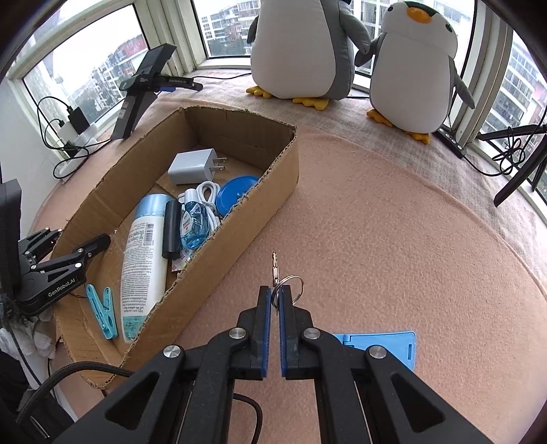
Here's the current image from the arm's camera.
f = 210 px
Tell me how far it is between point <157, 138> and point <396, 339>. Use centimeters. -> 30
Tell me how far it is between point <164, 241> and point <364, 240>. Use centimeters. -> 17
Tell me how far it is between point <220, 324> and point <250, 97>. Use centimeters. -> 35
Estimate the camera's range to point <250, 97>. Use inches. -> 12
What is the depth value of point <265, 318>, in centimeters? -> 9
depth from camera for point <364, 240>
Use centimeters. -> 18
